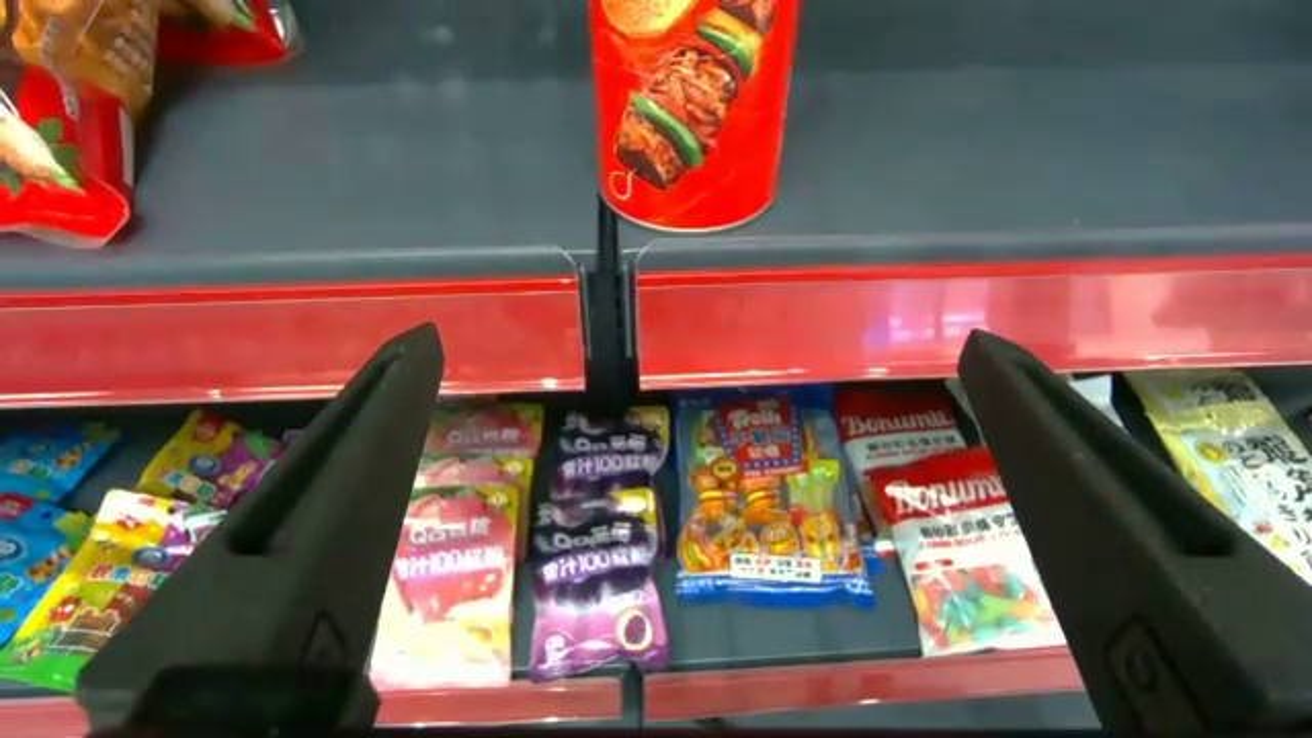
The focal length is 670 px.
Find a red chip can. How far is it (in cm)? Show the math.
Position in the image: (689, 111)
Endpoints: (599, 115), (784, 115)
Apparent size = 784 − 599 = 185 px
Real size ≈ 5.8 cm
Distance from the camera = focal length × real size / apparent size = 670 × 5.8 / 185 = 21.0 cm
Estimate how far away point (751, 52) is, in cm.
18.4
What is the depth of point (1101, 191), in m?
0.24
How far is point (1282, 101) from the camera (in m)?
0.30
